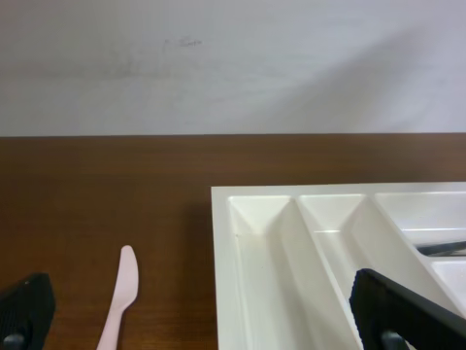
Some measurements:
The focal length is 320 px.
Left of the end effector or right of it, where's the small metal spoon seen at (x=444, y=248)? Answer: right
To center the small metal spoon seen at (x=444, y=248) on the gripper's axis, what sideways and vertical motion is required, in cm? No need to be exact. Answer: right: 26 cm; down: 15 cm
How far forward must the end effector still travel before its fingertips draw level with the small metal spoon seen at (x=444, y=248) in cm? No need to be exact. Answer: 20 cm
